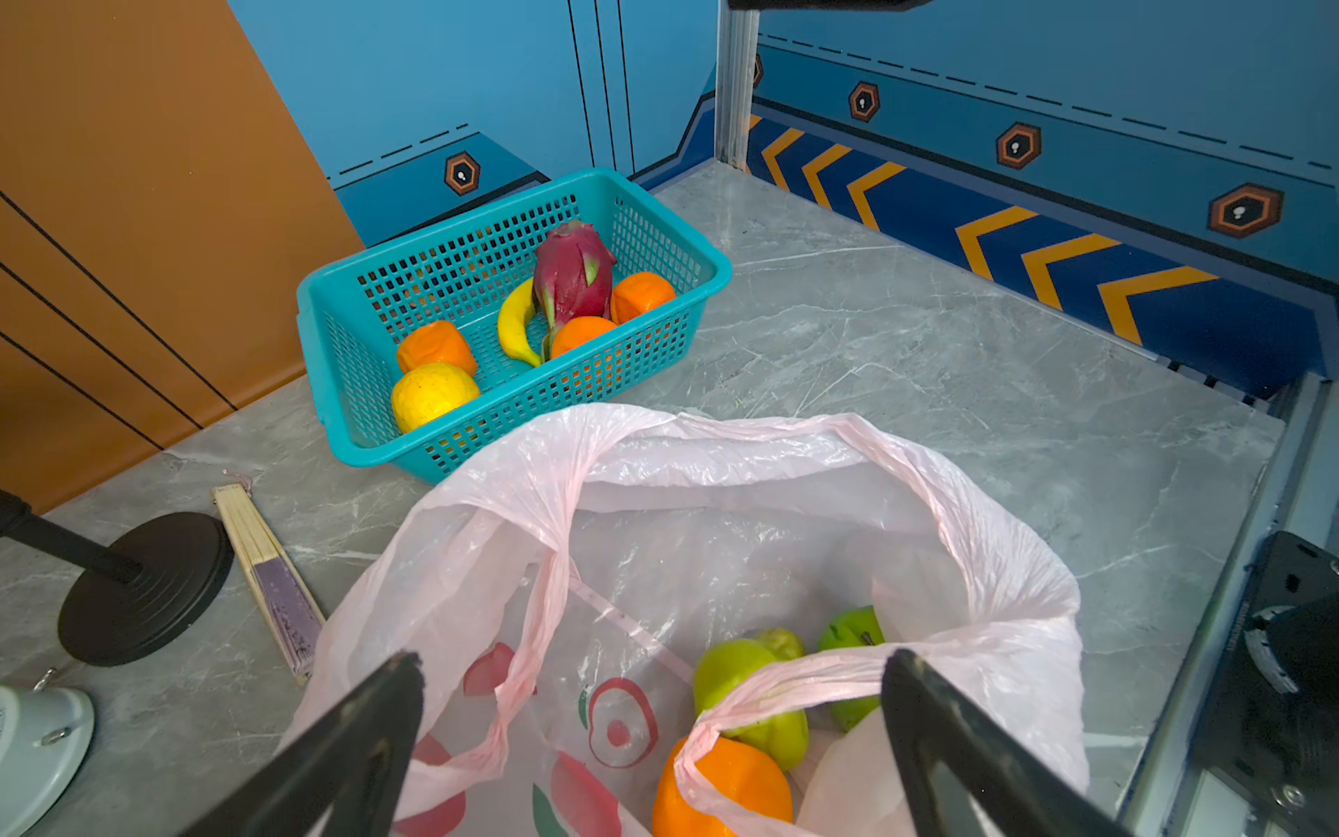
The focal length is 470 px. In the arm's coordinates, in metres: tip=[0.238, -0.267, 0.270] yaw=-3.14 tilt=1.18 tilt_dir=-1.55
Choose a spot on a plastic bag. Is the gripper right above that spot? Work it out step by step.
Plastic bag: pixel (724, 464)
Spot straight below the gripper: (665, 785)
Error right in the picture ≈ 0.033 m
Error up in the picture ≈ 0.110 m
Picture right, in the arm's axes = (cos(yaw), sin(yaw)) = (cos(-3.14), sin(-3.14)) = (-1.000, -0.002)
Picture up, in the arm's axes = (-sin(yaw), cos(yaw)) = (0.002, -1.000)
Move = error right × picture right + error up × picture up = 0.033 × (-1.000, -0.002) + 0.110 × (0.002, -1.000) = (-0.033, -0.110) m
New position = tip + move = (0.238, -0.267) + (-0.033, -0.110) = (0.205, -0.377) m
Length of the move = √((-0.033)² + (-0.110)²) = 0.115 m
Lined up (within 0.02 m)? 0.115 ≥ 0.02, so no
